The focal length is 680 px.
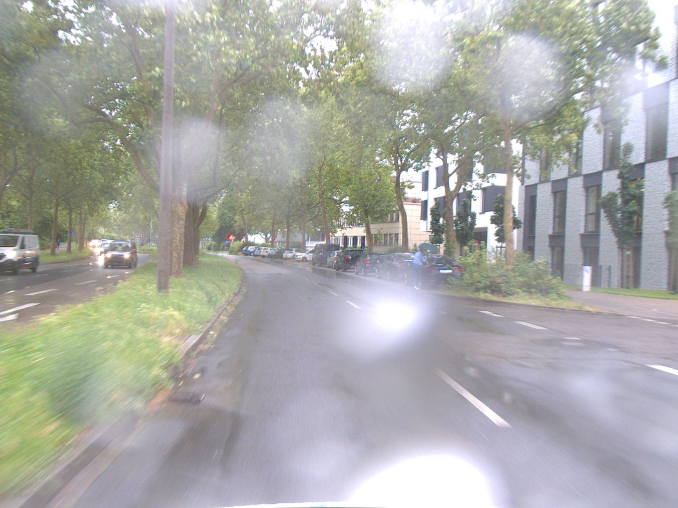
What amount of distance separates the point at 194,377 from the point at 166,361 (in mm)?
698

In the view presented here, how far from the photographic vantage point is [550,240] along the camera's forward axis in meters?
46.9

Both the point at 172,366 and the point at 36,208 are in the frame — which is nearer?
the point at 172,366

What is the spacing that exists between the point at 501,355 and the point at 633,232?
100 ft

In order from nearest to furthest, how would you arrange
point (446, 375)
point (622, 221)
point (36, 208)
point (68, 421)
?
1. point (68, 421)
2. point (446, 375)
3. point (622, 221)
4. point (36, 208)

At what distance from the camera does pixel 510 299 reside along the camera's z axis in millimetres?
21784

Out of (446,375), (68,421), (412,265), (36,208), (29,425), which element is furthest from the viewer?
(36,208)

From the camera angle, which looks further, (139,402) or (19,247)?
(19,247)

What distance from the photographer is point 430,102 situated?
95.8ft

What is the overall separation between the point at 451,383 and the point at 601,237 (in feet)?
116

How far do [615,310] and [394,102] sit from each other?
22.6 meters

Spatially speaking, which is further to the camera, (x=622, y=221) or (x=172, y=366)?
(x=622, y=221)

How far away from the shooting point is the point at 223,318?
14810 mm

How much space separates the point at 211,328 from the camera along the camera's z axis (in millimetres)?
12561

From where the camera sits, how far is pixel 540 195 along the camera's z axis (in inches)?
1902

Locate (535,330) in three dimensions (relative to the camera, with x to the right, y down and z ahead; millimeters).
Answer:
(4012, 1490, 14043)

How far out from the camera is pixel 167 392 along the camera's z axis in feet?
24.0

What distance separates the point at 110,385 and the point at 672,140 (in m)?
34.8

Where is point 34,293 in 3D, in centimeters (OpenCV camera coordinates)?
(-901, 112, 2008)

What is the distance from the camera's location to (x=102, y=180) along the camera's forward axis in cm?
5929

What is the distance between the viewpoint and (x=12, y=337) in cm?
800

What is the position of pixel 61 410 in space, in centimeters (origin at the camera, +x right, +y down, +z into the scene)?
(-231, 124, 566)

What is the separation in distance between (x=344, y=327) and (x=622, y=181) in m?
23.0
